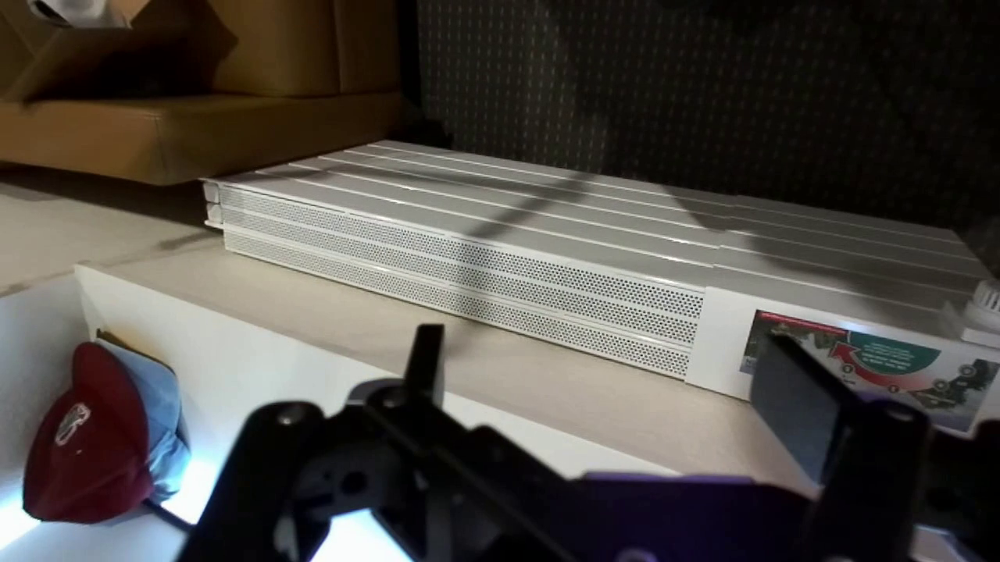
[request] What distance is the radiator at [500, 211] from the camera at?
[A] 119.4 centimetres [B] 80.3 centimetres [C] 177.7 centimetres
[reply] B
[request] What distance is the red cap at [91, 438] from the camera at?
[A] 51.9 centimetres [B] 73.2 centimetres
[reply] B
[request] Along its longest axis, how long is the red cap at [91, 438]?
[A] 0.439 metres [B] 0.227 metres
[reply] B
